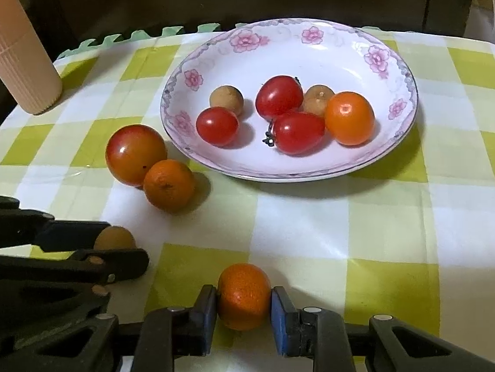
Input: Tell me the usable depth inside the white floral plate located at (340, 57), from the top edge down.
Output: About 1.1 inches.
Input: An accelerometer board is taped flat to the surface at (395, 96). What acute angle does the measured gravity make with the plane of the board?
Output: About 40 degrees.
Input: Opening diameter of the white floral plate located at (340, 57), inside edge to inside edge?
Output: About 6.9 inches.
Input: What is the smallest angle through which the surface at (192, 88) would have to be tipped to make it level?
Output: About 46 degrees.
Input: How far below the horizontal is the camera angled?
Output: About 55 degrees.
